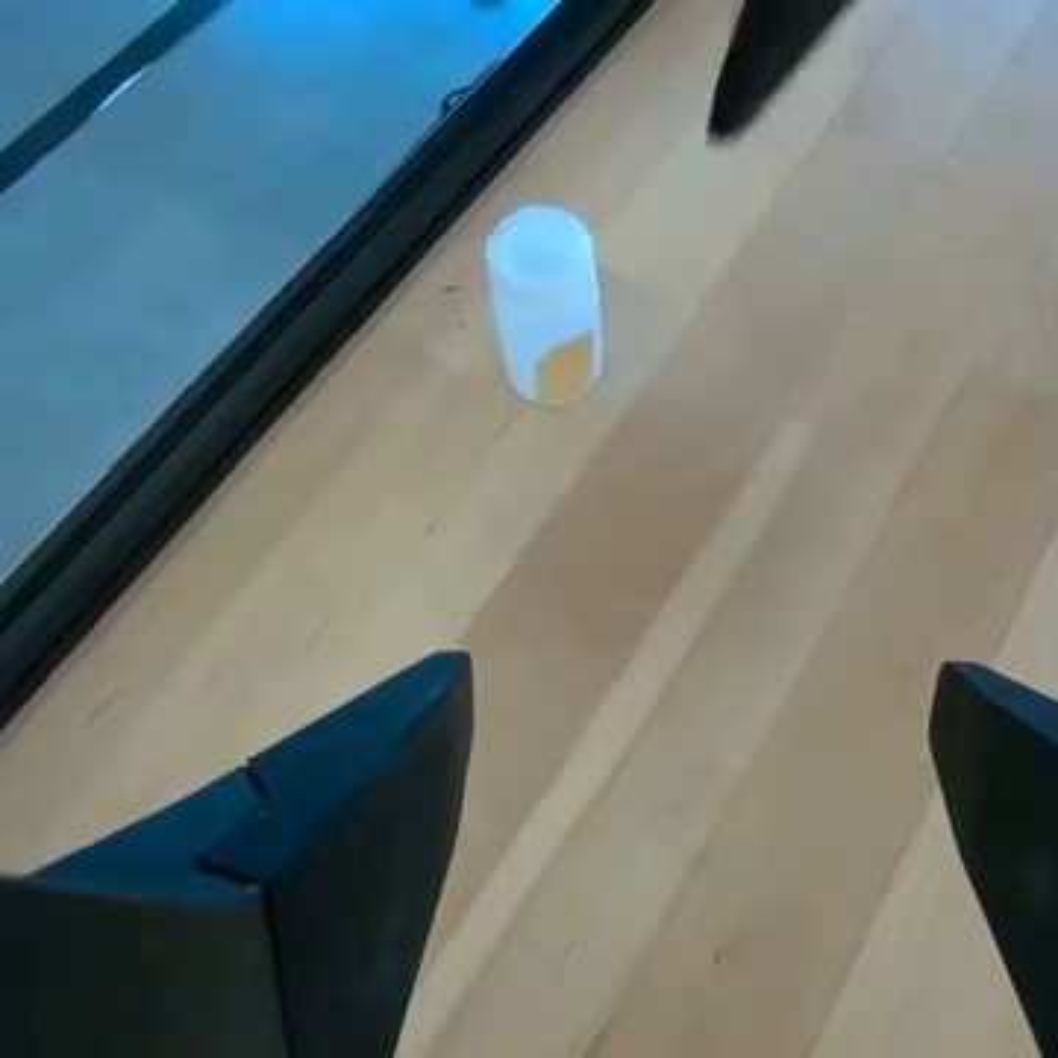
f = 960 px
The small bottle is approximately 1.2 inches in width.
The overall length of the small bottle works out to 2.6 inches.
From the lens, the small bottle is about 10.9 inches away.
